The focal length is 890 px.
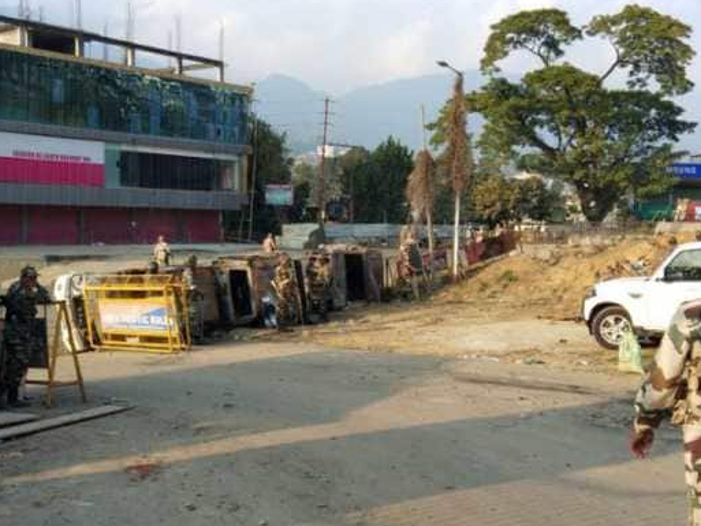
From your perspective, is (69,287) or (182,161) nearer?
(69,287)

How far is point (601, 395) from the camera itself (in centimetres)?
1099

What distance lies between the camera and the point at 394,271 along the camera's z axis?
27.0m

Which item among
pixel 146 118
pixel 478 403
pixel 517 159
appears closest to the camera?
pixel 478 403

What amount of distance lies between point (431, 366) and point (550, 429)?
5.09 metres

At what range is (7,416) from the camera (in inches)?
377

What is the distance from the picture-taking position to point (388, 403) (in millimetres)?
10475

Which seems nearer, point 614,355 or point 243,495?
point 243,495

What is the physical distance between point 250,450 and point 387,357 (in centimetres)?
758

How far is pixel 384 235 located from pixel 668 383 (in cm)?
6415

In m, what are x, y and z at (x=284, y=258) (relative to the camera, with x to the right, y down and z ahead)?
(-1.50, -0.09, 20.45)

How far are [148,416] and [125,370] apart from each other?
471 cm

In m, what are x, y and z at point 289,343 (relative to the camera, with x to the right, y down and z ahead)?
(-1.25, 1.64, 18.16)

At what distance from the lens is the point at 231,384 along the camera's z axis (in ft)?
40.1

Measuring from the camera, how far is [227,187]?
2753 inches

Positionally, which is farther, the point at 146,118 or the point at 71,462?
the point at 146,118

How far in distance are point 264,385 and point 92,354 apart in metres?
6.44

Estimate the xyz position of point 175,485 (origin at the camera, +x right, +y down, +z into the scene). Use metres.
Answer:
(-1.35, 1.72, 6.91)

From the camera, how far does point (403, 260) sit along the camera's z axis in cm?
2710

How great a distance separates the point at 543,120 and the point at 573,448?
46095 mm

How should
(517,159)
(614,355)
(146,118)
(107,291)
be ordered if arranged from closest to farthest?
1. (614,355)
2. (107,291)
3. (517,159)
4. (146,118)

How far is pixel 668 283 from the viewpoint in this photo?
13835 mm

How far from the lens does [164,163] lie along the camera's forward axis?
65.0 meters
